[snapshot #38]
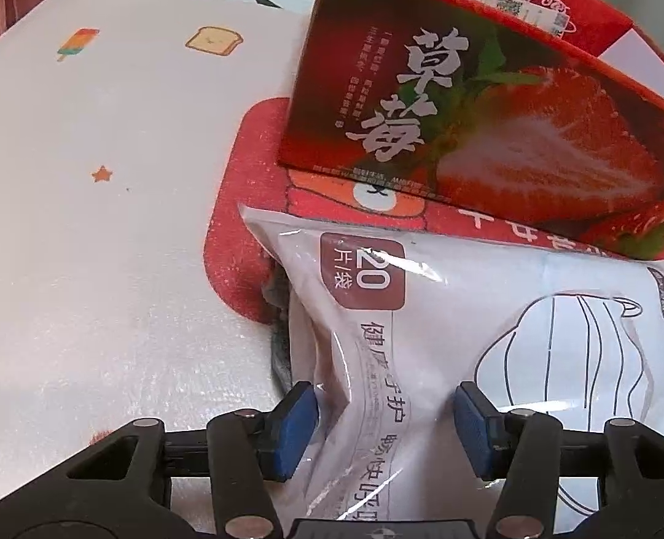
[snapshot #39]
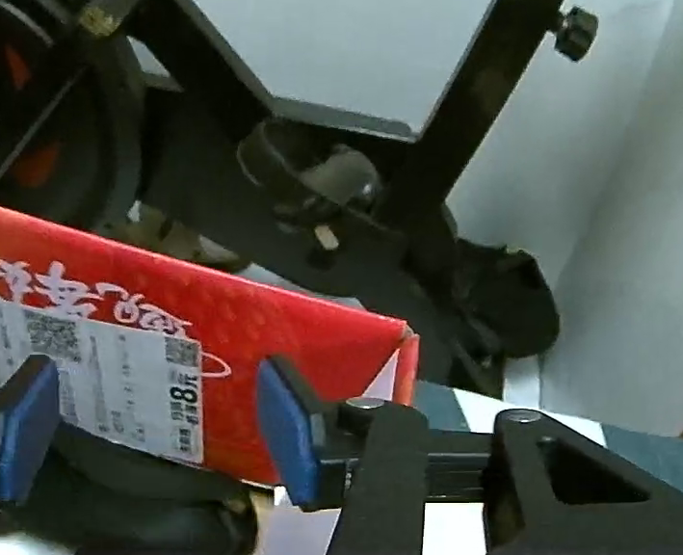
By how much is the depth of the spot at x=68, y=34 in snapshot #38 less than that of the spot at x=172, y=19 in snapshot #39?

16.7 inches

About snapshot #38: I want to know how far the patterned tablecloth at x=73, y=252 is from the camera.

roughly 7.9 inches

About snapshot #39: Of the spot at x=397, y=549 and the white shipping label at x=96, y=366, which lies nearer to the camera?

the spot at x=397, y=549

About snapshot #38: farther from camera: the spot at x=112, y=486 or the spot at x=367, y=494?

the spot at x=367, y=494

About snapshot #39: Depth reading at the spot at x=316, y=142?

roughly 28.7 inches

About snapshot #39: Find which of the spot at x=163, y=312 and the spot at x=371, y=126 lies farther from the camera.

the spot at x=371, y=126

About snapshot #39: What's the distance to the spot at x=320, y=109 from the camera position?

roughly 32.4 inches

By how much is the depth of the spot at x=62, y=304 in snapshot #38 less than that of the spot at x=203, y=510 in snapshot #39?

3.9 inches

